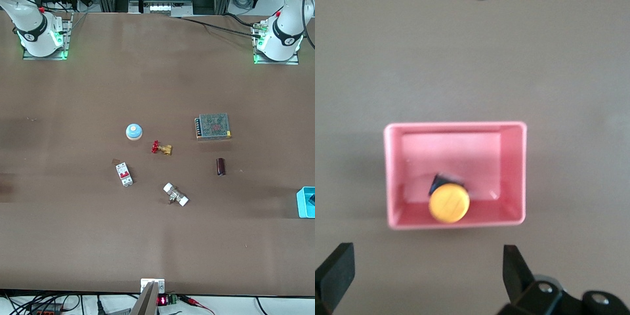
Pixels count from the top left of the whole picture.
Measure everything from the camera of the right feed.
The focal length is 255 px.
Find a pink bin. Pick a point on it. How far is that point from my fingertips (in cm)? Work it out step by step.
Where the fingertips would meet: pixel (431, 250), depth: about 16.4 cm
Pink bin: pixel (456, 128), depth: about 28.4 cm
Ahead = object depth - fingertip depth = 28.4 - 16.4 = 12.0 cm
Right of the fingertips: about 2.0 cm
Down from the fingertips: about -9.3 cm
Straight-line distance = sqrt(ahead^2 + right^2 + down^2) = sqrt(12.0^2 + 2.0^2 + (-9.3)^2) = 15.3 cm
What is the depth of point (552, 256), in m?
0.351
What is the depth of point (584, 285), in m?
0.358
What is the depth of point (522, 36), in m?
0.322
